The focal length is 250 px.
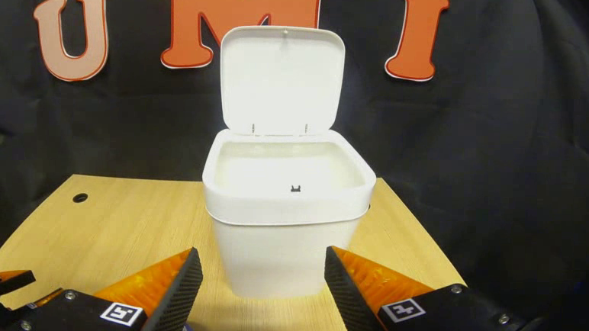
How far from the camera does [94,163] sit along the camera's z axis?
0.574 m

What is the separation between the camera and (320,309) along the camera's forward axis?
37.2 cm

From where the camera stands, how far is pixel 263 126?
39.9 cm

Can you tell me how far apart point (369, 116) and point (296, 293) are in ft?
1.585

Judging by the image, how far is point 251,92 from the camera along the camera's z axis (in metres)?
0.358

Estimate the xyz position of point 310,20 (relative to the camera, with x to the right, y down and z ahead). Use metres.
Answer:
(0.045, -0.327, 0.414)

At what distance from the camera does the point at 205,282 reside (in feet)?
1.315

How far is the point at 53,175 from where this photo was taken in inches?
21.63

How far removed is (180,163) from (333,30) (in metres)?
0.542

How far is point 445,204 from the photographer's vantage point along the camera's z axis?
70.6 cm

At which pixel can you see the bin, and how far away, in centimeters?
[288, 204], 24.2 centimeters

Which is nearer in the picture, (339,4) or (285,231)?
(285,231)

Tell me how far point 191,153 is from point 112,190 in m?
0.304

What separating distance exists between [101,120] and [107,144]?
89 millimetres

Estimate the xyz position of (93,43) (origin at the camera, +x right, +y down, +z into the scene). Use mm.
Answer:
(-442, -308, 341)

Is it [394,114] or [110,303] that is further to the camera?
[394,114]

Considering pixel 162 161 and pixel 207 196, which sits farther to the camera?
pixel 162 161

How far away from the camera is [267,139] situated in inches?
15.90
